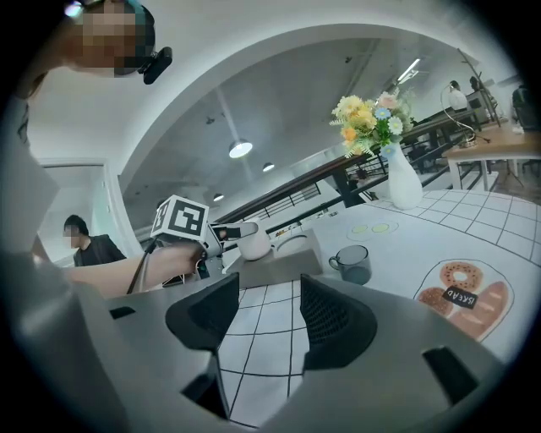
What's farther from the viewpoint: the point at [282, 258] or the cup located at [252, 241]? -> the cup located at [252, 241]
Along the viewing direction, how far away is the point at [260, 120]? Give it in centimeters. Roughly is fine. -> 326 centimeters
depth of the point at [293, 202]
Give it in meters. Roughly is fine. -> 5.99 meters
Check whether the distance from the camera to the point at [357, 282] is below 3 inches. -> no
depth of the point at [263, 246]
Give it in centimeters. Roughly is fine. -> 31 centimeters
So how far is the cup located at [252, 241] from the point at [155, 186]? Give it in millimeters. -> 4816 millimeters
